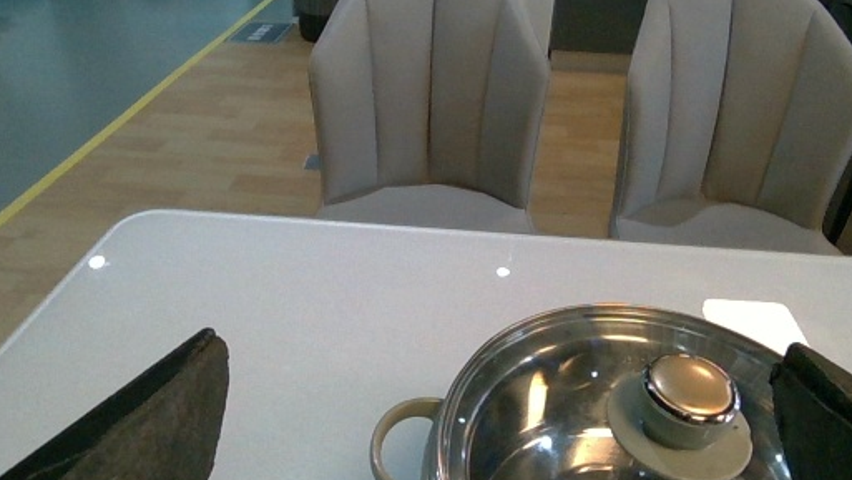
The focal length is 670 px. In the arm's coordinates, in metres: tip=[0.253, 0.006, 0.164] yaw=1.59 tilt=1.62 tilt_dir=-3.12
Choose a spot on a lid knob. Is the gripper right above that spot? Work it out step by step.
Lid knob: at (691, 392)
Spot straight below the gripper: below the image
Offset right in the image: about 0.116 m
Offset up in the image: about 0.159 m
Image right, in the arm's axes = (cos(yaw), sin(yaw)) = (cos(1.59), sin(1.59)) = (-0.019, 1.000)
Image up, in the arm's axes = (-sin(yaw), cos(yaw)) = (-1.000, -0.019)
Move = offset right * image right + offset up * image up = 0.116 * (-0.019, 1.000) + 0.159 * (-1.000, -0.019) = (-0.161, 0.113) m
New position = tip + move = (0.253, 0.006) + (-0.161, 0.113) = (0.092, 0.119) m
Length of the move = sqrt((-0.161)^2 + 0.113^2) = 0.197 m
Lined up (within 0.02 m)? 0.197 >= 0.02, so no
